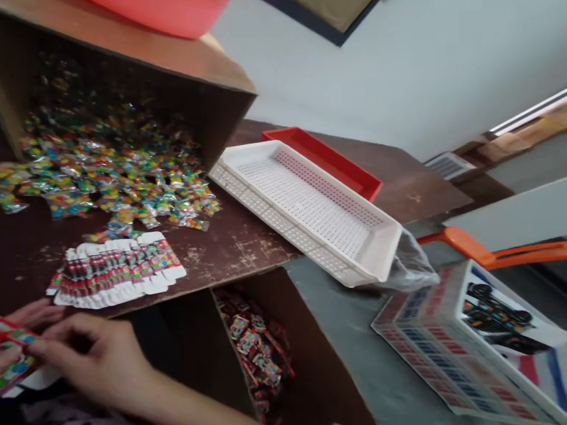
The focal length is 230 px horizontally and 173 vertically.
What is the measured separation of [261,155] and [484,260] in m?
1.977

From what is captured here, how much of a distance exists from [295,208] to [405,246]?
1.125 metres

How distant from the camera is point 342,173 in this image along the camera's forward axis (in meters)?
1.219

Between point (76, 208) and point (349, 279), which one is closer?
point (76, 208)

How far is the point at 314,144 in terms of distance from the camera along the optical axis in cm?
125.4

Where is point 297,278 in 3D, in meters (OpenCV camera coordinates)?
(0.079, 0.570, 1.509)

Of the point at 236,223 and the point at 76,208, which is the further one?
the point at 236,223

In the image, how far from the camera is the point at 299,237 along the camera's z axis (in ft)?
2.068

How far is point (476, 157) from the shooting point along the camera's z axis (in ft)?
14.116

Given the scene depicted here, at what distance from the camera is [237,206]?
24.88 inches

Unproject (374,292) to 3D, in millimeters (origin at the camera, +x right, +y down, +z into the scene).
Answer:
(590, 729, 1742)

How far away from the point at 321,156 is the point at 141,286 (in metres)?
1.140

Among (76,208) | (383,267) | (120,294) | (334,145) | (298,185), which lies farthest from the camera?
(334,145)

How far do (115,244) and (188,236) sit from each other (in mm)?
155

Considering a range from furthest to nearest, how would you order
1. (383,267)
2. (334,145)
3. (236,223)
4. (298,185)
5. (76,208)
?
1. (334,145)
2. (298,185)
3. (383,267)
4. (236,223)
5. (76,208)

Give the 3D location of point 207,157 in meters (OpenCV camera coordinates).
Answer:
(-0.204, -0.199, 0.595)

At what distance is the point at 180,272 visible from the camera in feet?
1.304

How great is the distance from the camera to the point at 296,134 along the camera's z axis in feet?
4.034

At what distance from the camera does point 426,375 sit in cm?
140.8

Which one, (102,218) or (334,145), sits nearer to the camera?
(102,218)

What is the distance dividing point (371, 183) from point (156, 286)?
113.0 centimetres

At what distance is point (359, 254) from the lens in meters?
0.751

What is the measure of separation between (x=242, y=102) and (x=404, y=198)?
1.307 m
